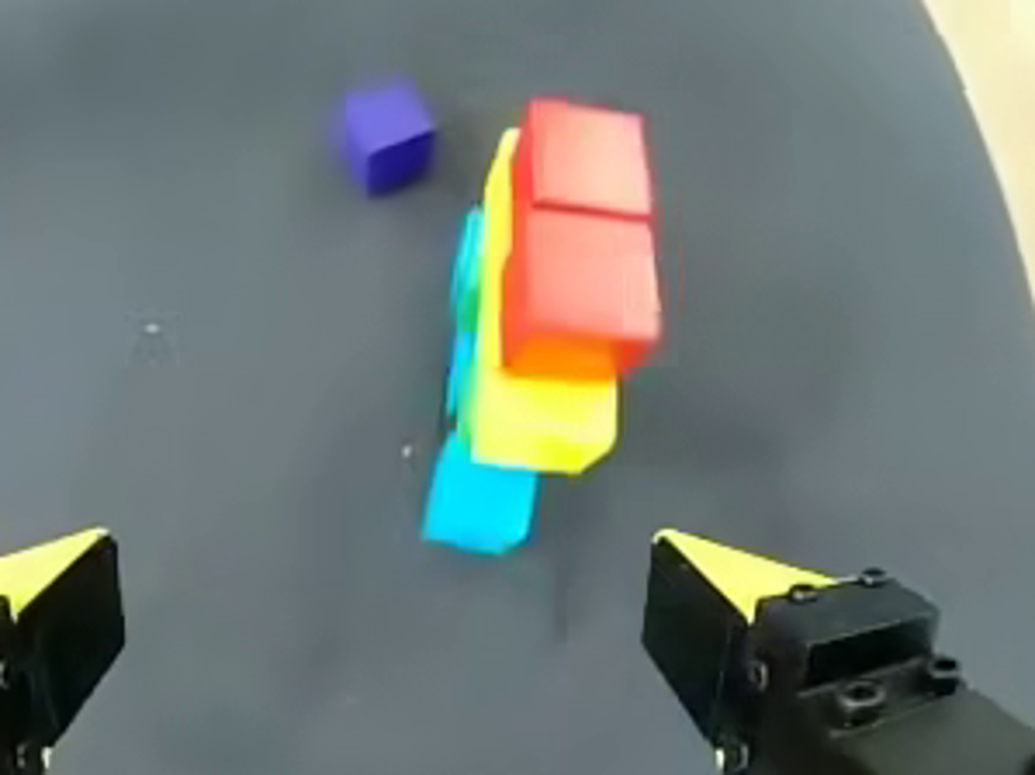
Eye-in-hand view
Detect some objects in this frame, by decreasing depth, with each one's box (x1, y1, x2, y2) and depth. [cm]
purple cube: [339, 80, 436, 197], 27.9 cm
light blue block: [450, 208, 485, 332], 26.2 cm
light blue block: [422, 432, 540, 554], 21.5 cm
yellow block: [467, 128, 616, 474], 16.9 cm
red cube: [516, 97, 654, 225], 16.6 cm
red cube: [502, 208, 661, 381], 15.1 cm

